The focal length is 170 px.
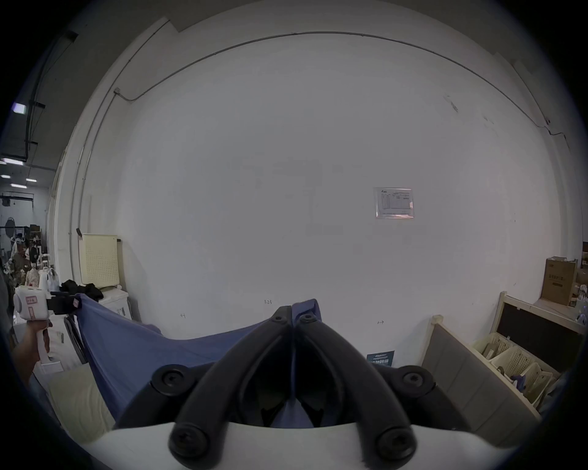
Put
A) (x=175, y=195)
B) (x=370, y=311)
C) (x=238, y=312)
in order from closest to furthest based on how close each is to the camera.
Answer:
(x=370, y=311)
(x=238, y=312)
(x=175, y=195)

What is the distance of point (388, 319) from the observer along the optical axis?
794mm

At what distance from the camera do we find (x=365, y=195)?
2.715ft

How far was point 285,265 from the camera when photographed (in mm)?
877

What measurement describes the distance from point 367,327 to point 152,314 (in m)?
1.612

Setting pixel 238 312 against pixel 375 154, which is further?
pixel 238 312

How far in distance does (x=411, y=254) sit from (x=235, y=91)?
5.184 ft

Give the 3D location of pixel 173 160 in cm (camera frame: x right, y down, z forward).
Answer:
(-88.5, -54.7, 100.1)

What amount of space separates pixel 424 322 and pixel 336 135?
1196 millimetres

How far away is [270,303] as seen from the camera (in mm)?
885

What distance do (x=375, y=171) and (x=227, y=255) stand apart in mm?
935

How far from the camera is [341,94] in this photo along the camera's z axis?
84.8 centimetres

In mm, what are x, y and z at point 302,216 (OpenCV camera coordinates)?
(42, -95, 870)

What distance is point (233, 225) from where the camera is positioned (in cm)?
92.0

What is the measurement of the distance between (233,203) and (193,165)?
0.438 m

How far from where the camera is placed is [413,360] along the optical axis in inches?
29.15

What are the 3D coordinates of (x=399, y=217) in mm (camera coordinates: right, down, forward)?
(552, -92, 799)

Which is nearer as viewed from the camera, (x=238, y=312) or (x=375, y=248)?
(x=375, y=248)

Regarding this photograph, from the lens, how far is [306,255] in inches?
34.02

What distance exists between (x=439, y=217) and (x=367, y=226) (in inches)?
18.02

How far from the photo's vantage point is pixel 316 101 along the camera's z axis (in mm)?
869

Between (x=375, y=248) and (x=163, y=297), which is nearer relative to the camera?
(x=375, y=248)

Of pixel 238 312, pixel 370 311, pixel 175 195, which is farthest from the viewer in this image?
pixel 175 195
